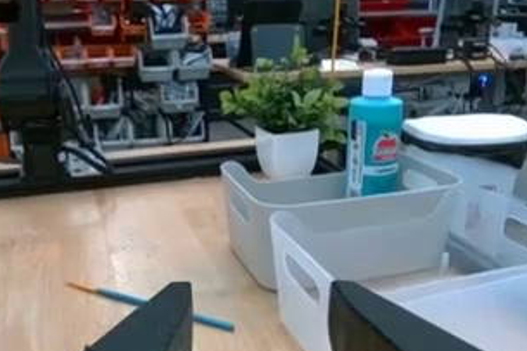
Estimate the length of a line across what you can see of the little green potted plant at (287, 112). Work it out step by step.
Actual size ≈ 12.9 cm
Endpoints: (253, 73), (318, 146)
Apparent size = √((318 - 253)² + (146 - 73)²) = 98 px
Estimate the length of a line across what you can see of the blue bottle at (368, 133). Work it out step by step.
Actual size ≈ 4.8 cm
Endpoints: (348, 133), (400, 133)
Apparent size = 400 - 348 = 52 px
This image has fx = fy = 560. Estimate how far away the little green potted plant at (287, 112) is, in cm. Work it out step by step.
Depth = focal length × actual size / apparent size = 560 × 12.9 / 98 = 73.7 cm
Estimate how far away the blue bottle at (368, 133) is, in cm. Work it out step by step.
Depth = focal length × actual size / apparent size = 560 × 4.8 / 52 = 51.7 cm
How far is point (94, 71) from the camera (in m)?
2.341
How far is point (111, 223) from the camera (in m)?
0.639
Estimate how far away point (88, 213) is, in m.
0.671
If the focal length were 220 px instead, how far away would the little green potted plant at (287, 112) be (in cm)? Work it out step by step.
Depth = focal length × actual size / apparent size = 220 × 12.9 / 98 = 29.0 cm
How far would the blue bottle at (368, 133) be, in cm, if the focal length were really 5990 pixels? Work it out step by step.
Depth = focal length × actual size / apparent size = 5990 × 4.8 / 52 = 552.9 cm
